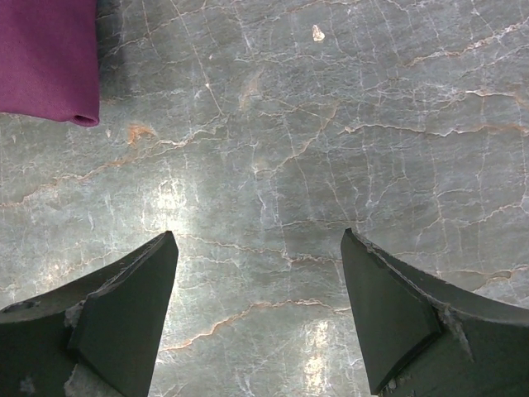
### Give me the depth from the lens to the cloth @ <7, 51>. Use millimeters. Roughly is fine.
~161 millimeters

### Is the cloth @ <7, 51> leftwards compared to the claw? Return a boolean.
true

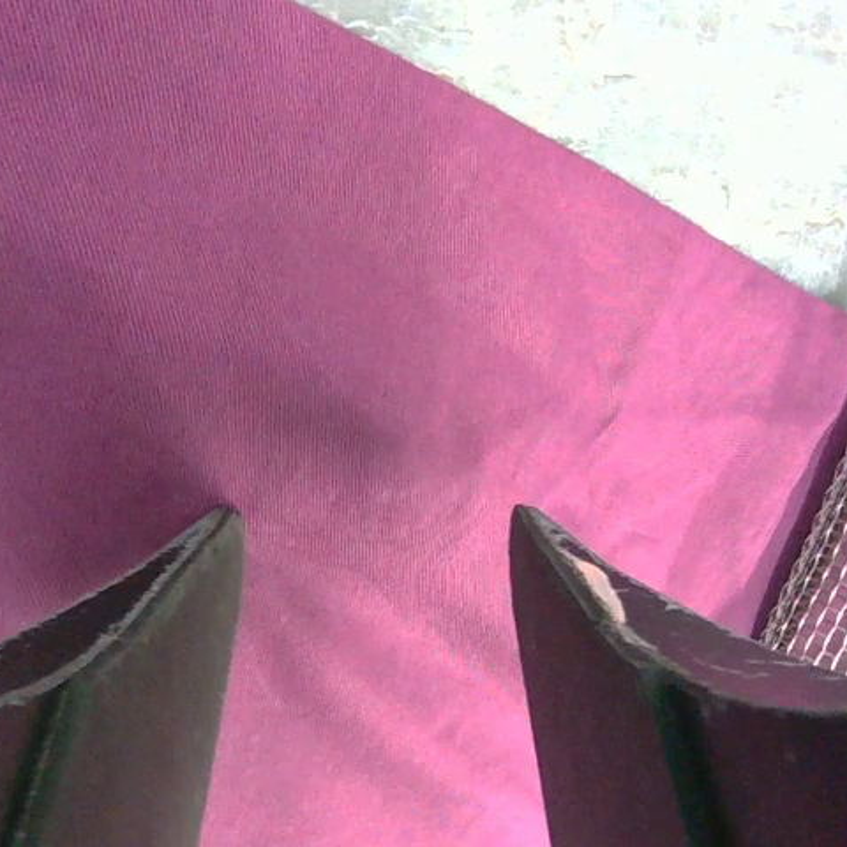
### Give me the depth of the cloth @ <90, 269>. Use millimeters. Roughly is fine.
~124 millimeters

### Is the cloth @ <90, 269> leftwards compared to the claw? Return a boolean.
true

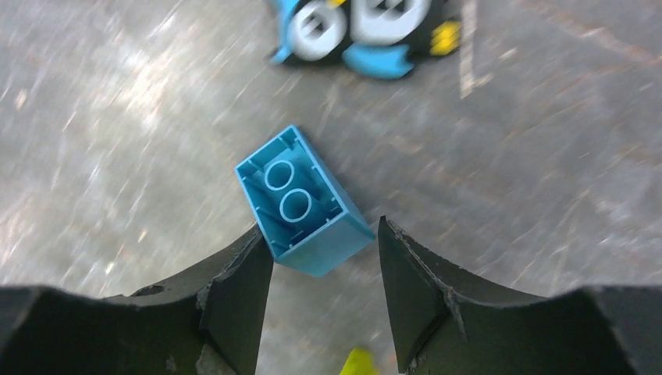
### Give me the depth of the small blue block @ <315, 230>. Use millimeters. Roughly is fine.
~129 millimeters

